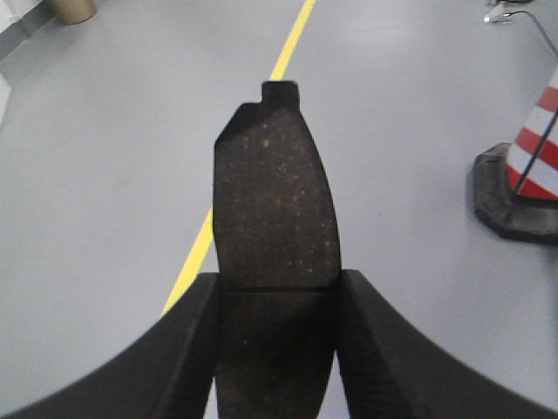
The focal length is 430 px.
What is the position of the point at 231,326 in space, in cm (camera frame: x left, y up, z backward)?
(1.5, -3.9, -12.8)

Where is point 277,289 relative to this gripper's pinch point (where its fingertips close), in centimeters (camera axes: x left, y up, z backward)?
(0.1, 0.4, 0.3)

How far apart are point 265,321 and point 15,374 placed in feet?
4.242

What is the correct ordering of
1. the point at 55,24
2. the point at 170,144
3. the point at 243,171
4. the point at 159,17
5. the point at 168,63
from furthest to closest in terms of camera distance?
the point at 55,24, the point at 159,17, the point at 168,63, the point at 170,144, the point at 243,171

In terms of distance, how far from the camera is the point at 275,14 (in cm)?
230.3

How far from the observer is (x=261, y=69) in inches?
82.23

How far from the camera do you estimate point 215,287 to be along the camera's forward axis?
4.37 inches

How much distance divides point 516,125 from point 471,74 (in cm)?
35.5

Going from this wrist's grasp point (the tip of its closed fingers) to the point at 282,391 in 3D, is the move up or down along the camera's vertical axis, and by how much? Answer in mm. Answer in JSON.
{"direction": "down", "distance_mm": 27}

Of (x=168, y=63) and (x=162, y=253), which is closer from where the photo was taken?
(x=162, y=253)

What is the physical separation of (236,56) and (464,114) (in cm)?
107.5

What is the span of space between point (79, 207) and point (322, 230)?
5.073ft

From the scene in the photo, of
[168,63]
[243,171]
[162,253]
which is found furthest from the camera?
[168,63]

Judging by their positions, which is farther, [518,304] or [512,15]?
[512,15]

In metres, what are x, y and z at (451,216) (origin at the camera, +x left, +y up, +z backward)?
(-0.536, -0.066, -1.367)

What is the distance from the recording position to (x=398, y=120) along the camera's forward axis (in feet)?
5.604

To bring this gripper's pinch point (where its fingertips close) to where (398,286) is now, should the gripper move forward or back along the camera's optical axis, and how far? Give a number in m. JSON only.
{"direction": "forward", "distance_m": 1.109}

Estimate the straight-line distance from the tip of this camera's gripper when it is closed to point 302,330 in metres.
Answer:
0.010

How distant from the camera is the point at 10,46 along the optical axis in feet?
8.376

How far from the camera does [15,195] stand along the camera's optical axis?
1.581m

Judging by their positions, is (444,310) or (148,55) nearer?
(444,310)

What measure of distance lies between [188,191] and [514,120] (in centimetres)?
123.0

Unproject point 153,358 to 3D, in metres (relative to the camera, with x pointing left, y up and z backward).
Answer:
(0.022, -0.028, -0.075)

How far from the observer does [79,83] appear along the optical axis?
2183mm

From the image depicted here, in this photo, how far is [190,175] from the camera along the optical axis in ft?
5.249

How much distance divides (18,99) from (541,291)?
2.349 m

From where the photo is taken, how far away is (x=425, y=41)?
6.763 feet
